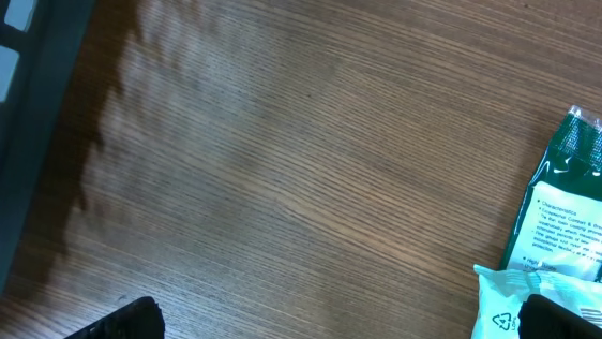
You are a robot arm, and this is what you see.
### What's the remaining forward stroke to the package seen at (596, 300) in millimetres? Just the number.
73

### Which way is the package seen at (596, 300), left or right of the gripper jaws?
right

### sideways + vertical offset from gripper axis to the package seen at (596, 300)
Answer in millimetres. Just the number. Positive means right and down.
138, 63

